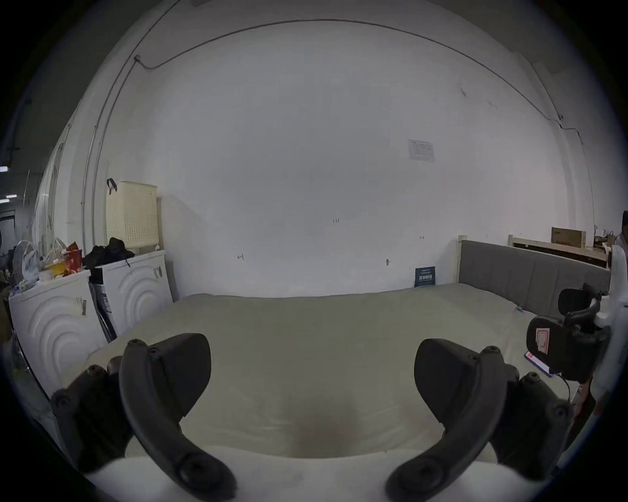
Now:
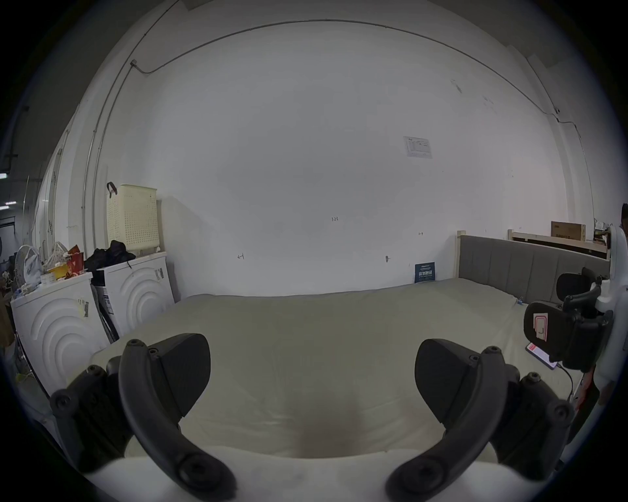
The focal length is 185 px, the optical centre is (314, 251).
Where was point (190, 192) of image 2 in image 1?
[191, 190]
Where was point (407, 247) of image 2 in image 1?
[407, 251]
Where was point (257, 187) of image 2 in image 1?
[259, 187]
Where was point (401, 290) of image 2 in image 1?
[401, 294]
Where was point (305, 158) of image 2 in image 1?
[307, 159]
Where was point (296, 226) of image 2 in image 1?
[296, 227]
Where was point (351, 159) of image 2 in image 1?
[353, 161]
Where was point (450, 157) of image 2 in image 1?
[453, 161]
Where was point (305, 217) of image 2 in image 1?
[306, 218]
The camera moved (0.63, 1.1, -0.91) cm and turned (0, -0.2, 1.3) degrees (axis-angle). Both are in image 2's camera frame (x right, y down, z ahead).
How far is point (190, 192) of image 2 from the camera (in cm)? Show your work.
In image 1: (191, 190)
Lens distortion: too large to triangulate
Depth by eye: about 112.7 cm
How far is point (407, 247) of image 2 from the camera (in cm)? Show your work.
In image 1: (407, 251)
Lens distortion: too large to triangulate
Depth by eye: about 117.0 cm
